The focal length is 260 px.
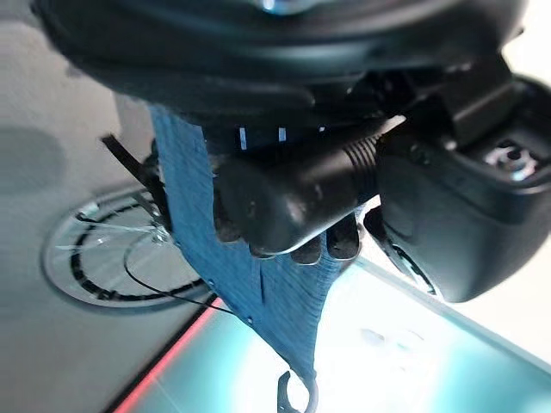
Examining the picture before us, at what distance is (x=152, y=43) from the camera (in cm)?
4.6

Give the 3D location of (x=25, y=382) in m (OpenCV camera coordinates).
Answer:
(-0.891, 0.564, 0.849)

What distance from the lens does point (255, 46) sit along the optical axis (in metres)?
0.05

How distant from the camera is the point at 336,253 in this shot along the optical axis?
13.4 cm

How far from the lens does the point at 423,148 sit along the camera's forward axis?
61 mm

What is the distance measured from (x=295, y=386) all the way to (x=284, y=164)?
0.31m

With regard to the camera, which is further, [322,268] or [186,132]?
[186,132]

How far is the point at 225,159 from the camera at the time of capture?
8.9 cm

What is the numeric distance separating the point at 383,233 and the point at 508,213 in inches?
2.02

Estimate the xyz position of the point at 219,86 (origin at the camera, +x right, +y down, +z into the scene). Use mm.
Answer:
(-14, -27, 53)

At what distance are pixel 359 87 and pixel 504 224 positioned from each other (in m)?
0.05

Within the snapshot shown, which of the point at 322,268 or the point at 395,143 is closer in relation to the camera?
the point at 395,143

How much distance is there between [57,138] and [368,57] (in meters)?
0.84

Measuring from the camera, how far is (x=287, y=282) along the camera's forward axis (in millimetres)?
205

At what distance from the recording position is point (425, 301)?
1425 mm

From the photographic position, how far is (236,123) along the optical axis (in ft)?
0.23

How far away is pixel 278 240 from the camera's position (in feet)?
0.26

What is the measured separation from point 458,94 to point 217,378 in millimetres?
1494

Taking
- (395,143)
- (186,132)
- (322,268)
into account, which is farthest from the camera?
(186,132)

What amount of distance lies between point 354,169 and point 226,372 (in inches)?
57.02

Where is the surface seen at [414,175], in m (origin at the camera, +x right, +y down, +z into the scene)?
(0.032, -0.010, 0.066)

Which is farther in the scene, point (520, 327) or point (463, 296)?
point (520, 327)

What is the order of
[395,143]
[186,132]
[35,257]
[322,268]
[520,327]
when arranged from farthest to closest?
[520,327]
[35,257]
[186,132]
[322,268]
[395,143]
